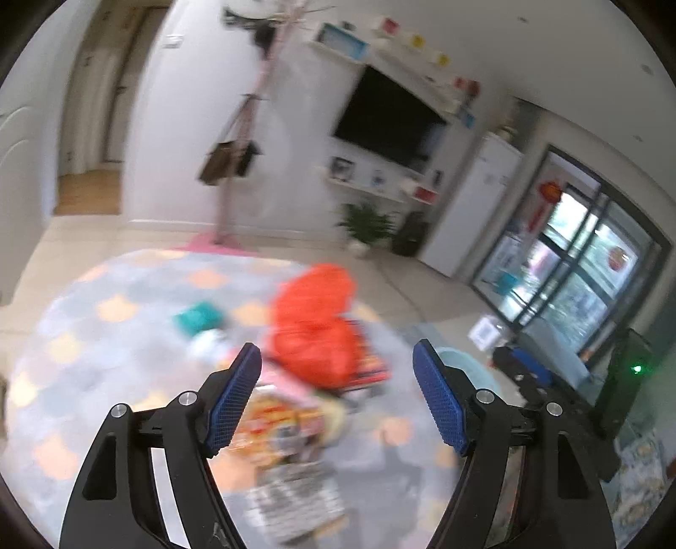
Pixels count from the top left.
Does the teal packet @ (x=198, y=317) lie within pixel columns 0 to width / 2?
yes

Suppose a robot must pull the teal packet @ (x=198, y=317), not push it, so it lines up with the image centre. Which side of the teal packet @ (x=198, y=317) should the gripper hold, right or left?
right

